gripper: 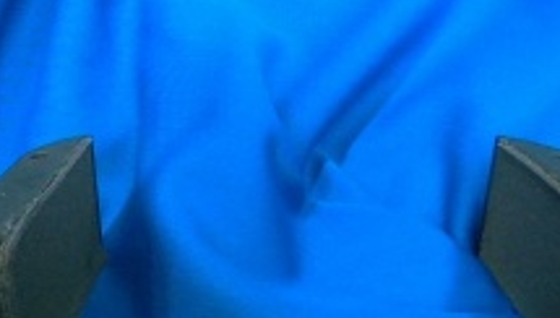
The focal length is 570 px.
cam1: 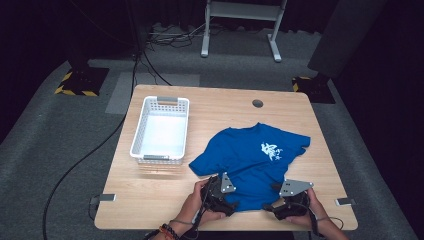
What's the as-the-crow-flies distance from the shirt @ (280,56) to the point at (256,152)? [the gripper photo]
2.5 cm.
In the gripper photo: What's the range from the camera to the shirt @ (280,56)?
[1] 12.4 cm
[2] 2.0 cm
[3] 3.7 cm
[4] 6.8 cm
1
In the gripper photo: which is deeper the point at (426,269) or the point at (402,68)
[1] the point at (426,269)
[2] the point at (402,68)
2
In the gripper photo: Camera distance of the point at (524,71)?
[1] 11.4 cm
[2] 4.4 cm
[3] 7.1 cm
1
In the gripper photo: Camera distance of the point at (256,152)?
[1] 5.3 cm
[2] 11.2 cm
2
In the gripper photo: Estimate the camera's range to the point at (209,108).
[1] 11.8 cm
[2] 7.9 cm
1
